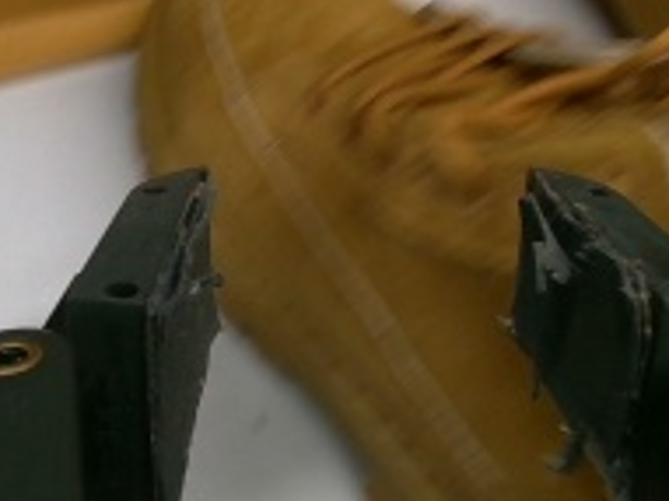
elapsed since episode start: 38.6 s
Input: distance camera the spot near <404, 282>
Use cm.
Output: ~20.7cm
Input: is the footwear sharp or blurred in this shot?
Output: blurred, looks like motion blur
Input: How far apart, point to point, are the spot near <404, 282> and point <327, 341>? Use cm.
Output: ~3.2cm
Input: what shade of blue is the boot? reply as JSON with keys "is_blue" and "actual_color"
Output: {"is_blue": false, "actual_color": "tan brown"}
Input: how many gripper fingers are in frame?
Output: Two gripper fingers are in frame.
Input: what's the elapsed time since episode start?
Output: 38.6 s
